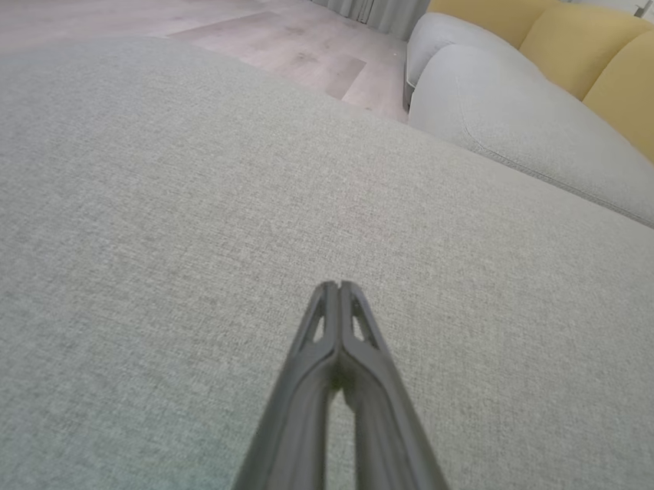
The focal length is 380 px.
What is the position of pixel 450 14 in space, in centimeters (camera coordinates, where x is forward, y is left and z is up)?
(245.8, -80.5, 150.4)

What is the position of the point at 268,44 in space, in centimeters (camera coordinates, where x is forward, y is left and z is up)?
(185.5, 28.2, 97.6)

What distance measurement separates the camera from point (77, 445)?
0.111 m

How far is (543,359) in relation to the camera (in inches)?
7.12

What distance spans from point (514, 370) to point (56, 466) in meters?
0.181

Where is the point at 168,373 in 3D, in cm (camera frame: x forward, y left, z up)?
(13.2, 5.7, -4.6)

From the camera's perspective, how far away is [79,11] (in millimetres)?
1419

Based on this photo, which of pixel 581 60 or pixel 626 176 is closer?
pixel 626 176

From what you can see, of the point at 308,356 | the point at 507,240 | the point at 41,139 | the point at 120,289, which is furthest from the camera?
the point at 507,240

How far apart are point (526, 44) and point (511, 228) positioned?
101.14 inches

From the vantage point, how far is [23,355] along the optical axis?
124 mm

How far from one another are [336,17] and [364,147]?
10.670ft

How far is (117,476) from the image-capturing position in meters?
0.109

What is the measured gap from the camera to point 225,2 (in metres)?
2.242

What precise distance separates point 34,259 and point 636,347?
1.016 ft

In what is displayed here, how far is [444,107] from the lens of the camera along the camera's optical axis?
81.7cm

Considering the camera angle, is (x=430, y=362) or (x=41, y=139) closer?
(x=430, y=362)

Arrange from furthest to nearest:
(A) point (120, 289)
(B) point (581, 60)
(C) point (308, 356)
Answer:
(B) point (581, 60) > (A) point (120, 289) > (C) point (308, 356)

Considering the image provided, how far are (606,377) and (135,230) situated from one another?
0.802 ft

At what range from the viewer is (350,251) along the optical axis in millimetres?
200

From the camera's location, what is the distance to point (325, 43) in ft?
7.333

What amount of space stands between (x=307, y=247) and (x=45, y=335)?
113 millimetres

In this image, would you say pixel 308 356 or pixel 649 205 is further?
pixel 649 205
